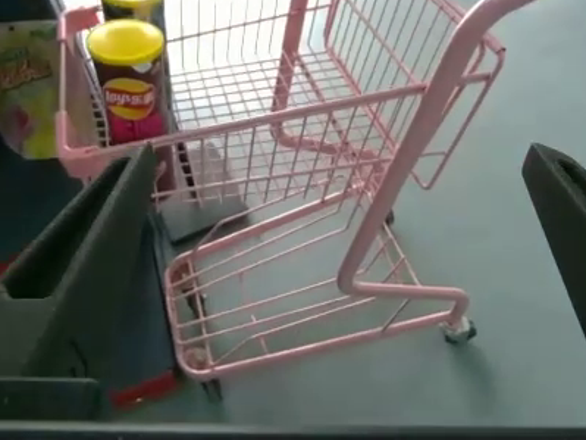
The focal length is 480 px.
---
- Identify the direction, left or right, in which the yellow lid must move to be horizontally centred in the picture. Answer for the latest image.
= right
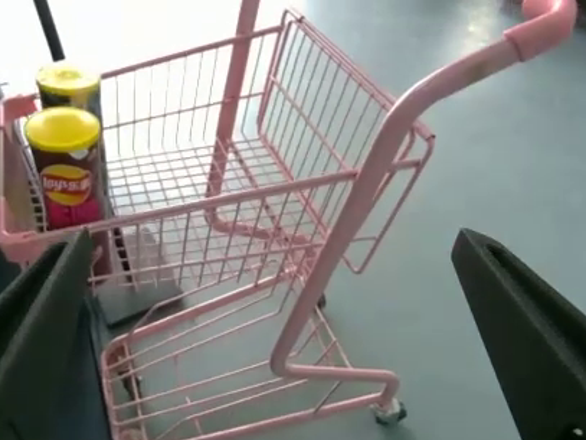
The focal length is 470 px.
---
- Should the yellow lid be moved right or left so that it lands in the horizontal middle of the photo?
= right
